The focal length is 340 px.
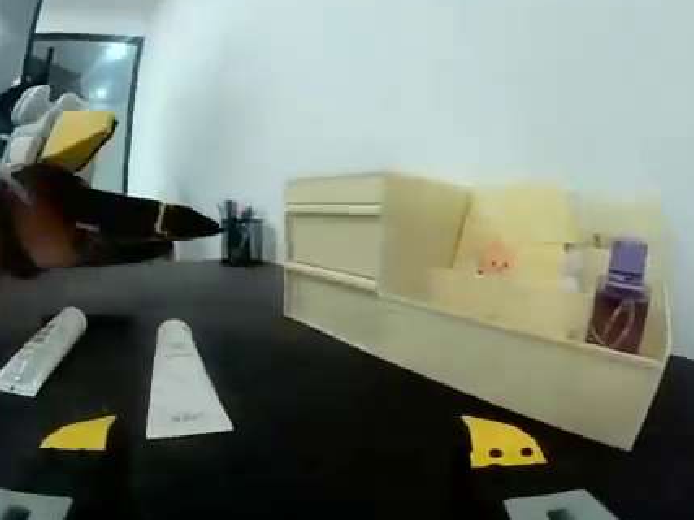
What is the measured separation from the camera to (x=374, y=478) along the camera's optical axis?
5.09 inches

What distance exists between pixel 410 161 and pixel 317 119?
0.233 m

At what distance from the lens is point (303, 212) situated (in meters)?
0.331

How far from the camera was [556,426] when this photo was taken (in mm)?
161

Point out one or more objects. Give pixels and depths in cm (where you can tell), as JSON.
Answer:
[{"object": "small pale cabinet", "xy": [363, 244], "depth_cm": 27.9}, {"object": "purple bottle", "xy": [621, 296]}, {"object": "drawer", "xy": [516, 348], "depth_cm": 18.5}, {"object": "white tube", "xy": [179, 379], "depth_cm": 17.5}, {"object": "black desk", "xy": [314, 476], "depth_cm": 12.7}, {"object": "silvery tube", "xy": [43, 351], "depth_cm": 16.5}]

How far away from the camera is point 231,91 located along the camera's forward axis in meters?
0.860

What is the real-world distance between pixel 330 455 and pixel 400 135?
1.460 feet

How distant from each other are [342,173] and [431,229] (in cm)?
30.9

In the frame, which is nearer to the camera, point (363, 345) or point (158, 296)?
point (363, 345)

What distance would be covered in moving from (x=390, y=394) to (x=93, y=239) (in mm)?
248

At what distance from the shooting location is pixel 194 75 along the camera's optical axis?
1073 mm

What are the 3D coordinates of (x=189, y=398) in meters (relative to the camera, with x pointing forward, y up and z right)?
(0.164, -0.078, -0.085)

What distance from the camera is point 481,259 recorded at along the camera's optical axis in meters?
0.310

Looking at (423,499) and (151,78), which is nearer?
(423,499)

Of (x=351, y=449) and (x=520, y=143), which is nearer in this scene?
(x=351, y=449)

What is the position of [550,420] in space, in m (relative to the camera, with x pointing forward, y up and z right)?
(0.165, -0.093, 0.127)

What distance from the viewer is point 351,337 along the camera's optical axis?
294 mm

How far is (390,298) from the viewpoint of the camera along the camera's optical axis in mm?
258
